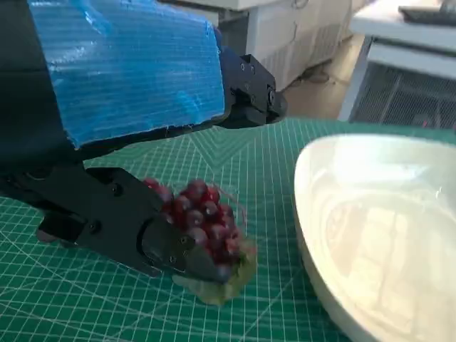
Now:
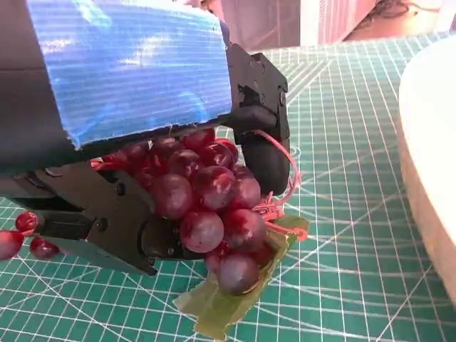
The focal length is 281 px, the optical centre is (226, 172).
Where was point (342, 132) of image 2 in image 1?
[266, 181]
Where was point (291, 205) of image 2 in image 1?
hidden
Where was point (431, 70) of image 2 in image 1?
[315, 154]
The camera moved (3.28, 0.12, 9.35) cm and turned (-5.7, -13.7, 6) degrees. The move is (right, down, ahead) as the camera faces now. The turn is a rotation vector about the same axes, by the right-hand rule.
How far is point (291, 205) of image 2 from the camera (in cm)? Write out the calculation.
Match in image 1: hidden, so can't triangulate
Depth by eye ~ 17.6 cm
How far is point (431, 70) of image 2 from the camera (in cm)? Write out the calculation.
Match in image 1: (315, 154)
Lens distortion: small
With the camera's turn undone = (315, 154) rotated by (5.7, 13.7, -6) degrees = (394, 108)
Shift in y = 108 - 70 = 38 px
Pixels from centre = 108 - 172 = -64 px
Depth = (focal length * move down - pixels from centre * move ahead) / shift = (281 * 0.12 - (-64) * 9.35) / 38 = (33.72 - (-598.4)) / 38 = 632.12 / 38 = 16.6 cm
